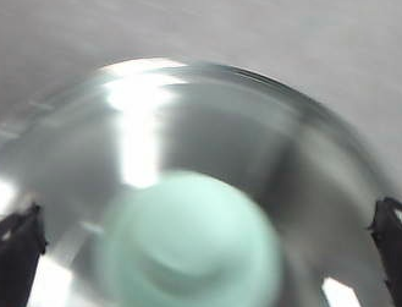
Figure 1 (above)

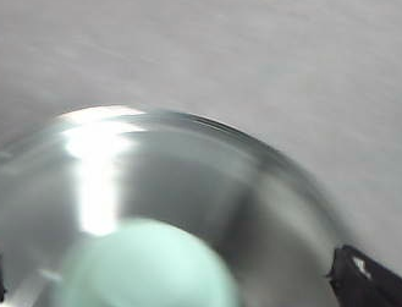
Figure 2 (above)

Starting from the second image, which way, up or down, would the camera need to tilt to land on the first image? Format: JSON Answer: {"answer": "down"}
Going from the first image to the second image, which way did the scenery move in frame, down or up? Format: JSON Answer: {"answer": "down"}
